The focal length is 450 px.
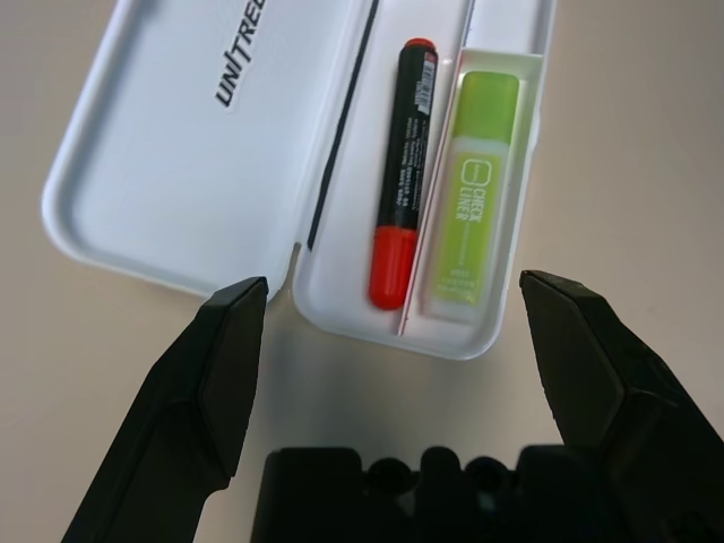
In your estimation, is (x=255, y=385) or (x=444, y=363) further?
(x=444, y=363)

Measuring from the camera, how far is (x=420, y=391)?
18.1 cm

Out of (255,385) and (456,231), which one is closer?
(255,385)

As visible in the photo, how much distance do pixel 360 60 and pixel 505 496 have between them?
0.685ft

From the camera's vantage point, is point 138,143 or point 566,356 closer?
point 566,356

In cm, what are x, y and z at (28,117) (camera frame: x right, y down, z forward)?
(-17.6, -8.2, 23.4)

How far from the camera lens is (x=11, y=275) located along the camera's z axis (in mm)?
214

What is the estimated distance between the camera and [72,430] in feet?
0.632

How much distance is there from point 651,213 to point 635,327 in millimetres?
50

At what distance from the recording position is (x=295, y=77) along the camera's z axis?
196mm

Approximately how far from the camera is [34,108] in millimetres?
235

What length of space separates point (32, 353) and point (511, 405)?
212 mm

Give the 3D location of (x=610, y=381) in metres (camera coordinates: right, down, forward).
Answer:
(0.044, 0.020, 0.080)

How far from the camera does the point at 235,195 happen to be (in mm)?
176

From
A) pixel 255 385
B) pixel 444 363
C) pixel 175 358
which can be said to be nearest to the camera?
pixel 175 358

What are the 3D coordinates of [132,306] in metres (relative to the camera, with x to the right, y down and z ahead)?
(-0.105, 0.015, 0.204)

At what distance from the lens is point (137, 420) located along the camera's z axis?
0.072 metres

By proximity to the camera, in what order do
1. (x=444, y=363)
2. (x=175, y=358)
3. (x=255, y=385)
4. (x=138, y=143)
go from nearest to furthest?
(x=175, y=358) < (x=255, y=385) < (x=138, y=143) < (x=444, y=363)

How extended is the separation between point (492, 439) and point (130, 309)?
0.546 ft

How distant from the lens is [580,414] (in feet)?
0.298

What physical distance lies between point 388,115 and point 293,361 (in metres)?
0.121

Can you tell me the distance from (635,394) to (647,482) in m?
0.015

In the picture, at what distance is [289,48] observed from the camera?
194 millimetres
